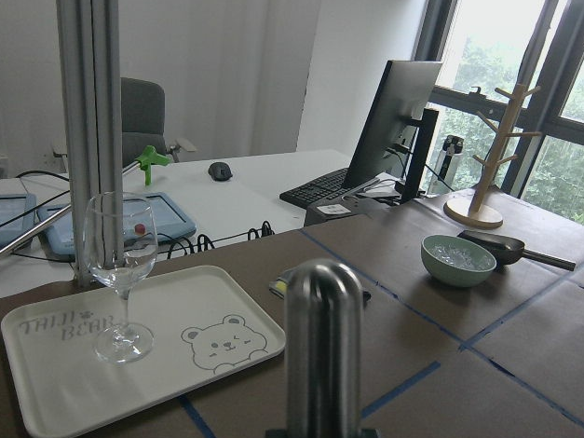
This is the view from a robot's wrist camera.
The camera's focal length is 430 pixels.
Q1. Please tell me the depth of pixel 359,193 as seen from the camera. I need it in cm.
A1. About 143.7 centimetres.

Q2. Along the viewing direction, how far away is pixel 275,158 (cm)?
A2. About 166.4 centimetres.

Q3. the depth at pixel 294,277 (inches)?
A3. About 4.6 inches.

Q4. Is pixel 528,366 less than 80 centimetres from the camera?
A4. Yes.

